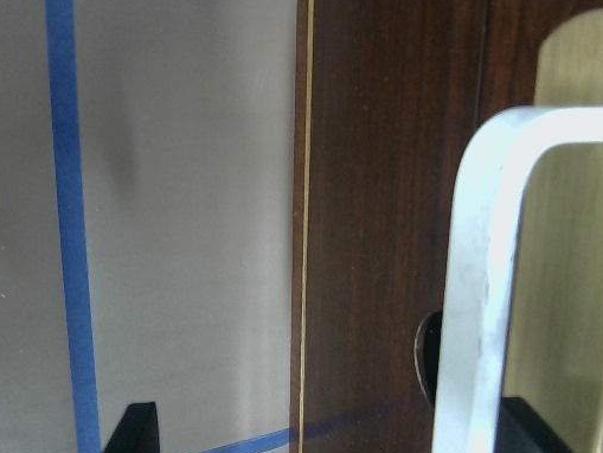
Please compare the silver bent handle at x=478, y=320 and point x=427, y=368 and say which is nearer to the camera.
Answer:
The silver bent handle at x=478, y=320
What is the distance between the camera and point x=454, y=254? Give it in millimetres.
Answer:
123 mm
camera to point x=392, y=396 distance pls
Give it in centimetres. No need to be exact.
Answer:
21 cm
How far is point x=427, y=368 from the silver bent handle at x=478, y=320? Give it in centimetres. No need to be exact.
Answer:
7 cm
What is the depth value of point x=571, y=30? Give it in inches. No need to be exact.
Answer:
5 in
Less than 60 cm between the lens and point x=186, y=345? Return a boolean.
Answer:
True
